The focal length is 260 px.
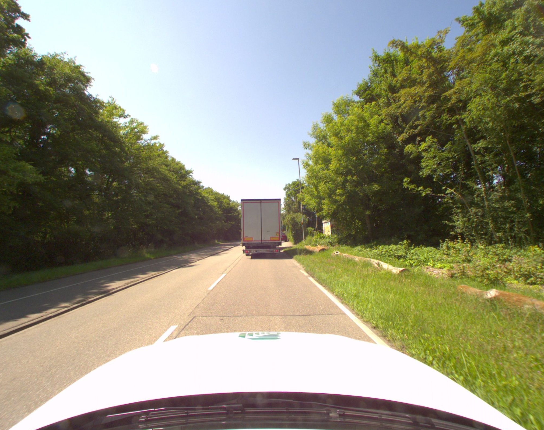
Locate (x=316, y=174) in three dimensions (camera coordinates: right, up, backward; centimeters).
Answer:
(278, 256, -1722)

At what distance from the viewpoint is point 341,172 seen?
1792cm

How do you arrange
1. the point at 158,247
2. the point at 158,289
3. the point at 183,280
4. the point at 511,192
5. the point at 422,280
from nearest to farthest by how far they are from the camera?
the point at 422,280, the point at 158,289, the point at 183,280, the point at 511,192, the point at 158,247

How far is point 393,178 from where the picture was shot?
17.1 metres

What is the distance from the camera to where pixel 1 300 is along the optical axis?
23.2ft

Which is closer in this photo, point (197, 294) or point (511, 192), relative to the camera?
point (197, 294)

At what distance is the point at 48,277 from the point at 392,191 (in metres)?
18.8

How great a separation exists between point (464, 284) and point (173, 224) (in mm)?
33312

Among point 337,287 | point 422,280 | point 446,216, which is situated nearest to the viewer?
point 337,287

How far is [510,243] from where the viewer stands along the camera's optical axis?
11585 millimetres

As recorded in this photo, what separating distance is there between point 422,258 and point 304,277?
4.81 m

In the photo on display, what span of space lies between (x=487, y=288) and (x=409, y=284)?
1.64 meters

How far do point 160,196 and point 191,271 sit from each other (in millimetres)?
22112

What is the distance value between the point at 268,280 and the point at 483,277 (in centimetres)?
556

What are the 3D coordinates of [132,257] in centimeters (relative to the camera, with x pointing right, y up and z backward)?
(-1086, -323, -1946)

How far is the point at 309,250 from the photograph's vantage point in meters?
17.6

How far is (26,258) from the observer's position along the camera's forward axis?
15.3m

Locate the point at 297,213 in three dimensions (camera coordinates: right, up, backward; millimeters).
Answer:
(3314, 170, -35012)

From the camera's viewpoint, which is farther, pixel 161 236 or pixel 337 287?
pixel 161 236

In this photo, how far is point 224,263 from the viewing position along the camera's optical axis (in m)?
14.3

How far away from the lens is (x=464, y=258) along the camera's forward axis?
398 inches

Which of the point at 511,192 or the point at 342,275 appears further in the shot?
the point at 511,192

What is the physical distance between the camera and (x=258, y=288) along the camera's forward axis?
23.7 ft
